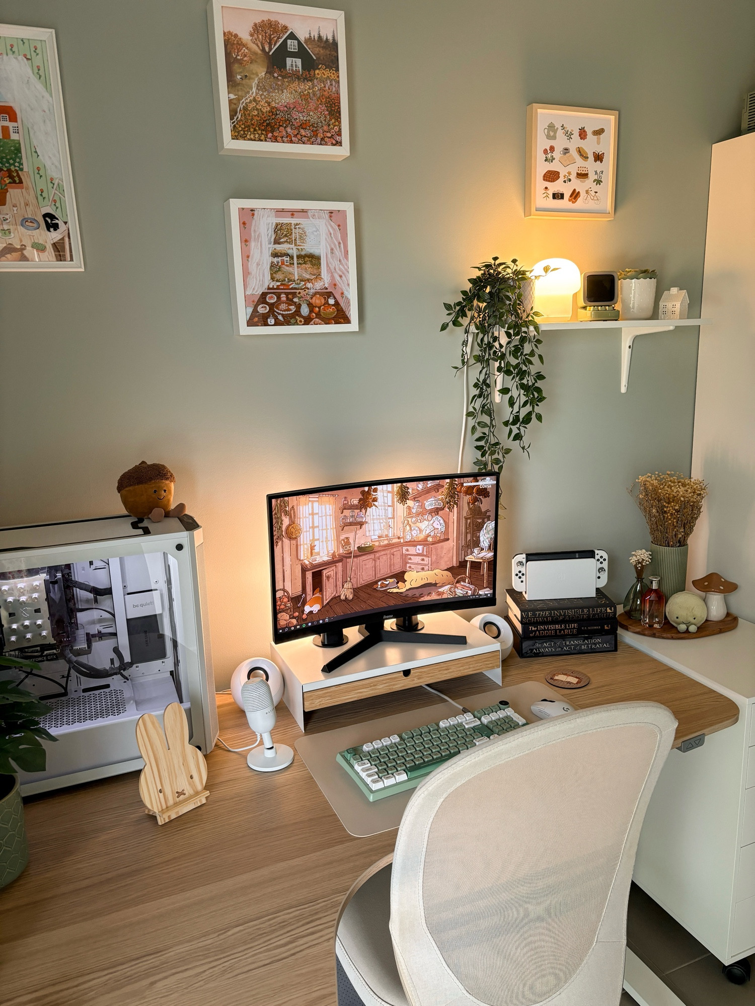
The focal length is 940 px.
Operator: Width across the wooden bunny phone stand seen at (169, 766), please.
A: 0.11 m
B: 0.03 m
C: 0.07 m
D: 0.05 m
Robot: A
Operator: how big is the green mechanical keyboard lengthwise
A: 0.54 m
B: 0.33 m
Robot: B
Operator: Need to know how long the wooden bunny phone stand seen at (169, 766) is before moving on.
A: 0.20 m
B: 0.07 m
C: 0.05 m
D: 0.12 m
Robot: A
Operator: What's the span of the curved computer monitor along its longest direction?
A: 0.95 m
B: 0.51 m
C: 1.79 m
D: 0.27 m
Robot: B
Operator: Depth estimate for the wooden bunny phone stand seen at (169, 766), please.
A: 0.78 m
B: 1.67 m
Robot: B
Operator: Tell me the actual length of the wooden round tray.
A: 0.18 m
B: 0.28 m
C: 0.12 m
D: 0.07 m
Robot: B
